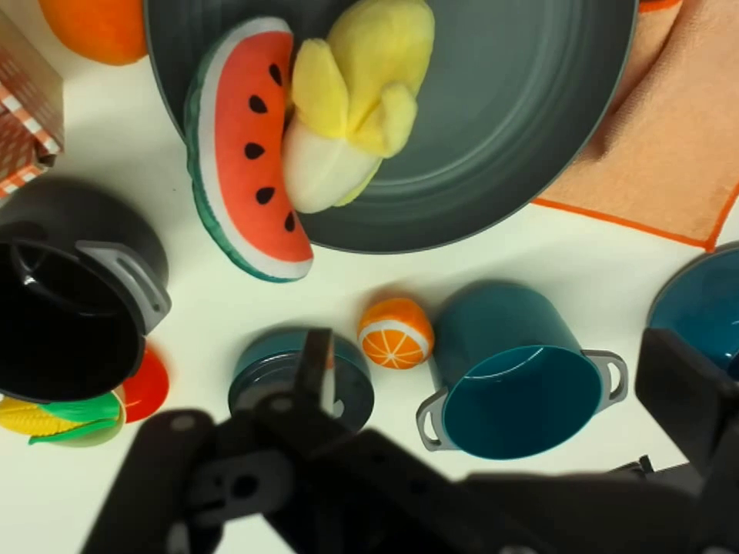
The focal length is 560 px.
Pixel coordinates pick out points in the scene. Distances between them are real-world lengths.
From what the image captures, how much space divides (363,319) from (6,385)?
0.225 metres

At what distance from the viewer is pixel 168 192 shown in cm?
36.1

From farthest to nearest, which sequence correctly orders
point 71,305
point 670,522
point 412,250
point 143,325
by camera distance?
point 71,305 > point 412,250 > point 143,325 > point 670,522

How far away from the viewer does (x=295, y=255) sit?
0.292 m

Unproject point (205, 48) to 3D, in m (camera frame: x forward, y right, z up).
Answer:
(0.303, -0.087, 0.123)

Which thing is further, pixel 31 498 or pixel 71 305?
pixel 31 498

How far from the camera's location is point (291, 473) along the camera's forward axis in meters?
0.107

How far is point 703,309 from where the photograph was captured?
1.362ft

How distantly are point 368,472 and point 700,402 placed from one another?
0.086 metres

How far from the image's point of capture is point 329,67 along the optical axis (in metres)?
0.261

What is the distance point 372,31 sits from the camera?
10.54 inches

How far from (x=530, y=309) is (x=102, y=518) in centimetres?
35.0

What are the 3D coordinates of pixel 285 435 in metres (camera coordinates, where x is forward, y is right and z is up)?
(0.106, -0.016, -0.030)

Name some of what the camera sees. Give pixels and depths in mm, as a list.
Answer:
- orange cloth (731, 116): 361 mm
- grey plate (499, 101): 341 mm
- teal kettle (738, 285): 405 mm
- black pot (107, 216): 332 mm
- lidded pan (272, 362): 413 mm

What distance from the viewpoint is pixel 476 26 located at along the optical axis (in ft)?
1.044

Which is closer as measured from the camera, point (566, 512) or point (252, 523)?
point (566, 512)

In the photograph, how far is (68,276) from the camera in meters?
0.379

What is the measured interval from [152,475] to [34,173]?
0.660 ft
